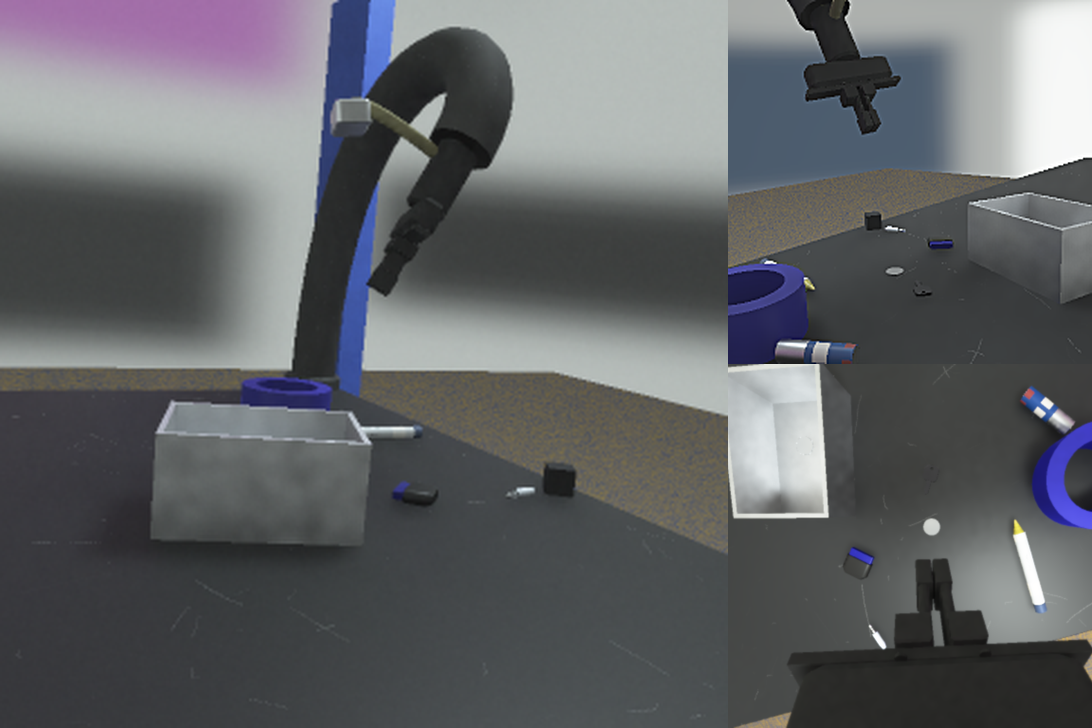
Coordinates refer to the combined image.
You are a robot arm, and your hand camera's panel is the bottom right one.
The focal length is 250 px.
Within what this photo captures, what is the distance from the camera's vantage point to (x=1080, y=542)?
306mm

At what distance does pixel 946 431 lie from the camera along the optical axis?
31.4cm

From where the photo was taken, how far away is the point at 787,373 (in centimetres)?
26.7

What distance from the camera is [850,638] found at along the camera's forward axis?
377 millimetres

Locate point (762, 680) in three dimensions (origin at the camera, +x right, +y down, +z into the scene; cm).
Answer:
(-23.6, 21.7, 41.3)

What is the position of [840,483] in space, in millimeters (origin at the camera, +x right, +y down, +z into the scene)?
(-82, -74, 300)

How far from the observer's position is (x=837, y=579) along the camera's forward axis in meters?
0.37

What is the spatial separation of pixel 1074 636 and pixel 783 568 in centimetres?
107.6

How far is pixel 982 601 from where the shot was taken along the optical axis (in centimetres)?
33.7

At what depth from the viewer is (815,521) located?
36.0 centimetres

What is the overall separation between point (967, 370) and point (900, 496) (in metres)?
0.17

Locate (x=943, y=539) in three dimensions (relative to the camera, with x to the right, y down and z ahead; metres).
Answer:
(0.046, -0.008, 0.334)

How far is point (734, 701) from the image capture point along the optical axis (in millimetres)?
428

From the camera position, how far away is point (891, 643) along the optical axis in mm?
367

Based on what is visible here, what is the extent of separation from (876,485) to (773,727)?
4.856 feet
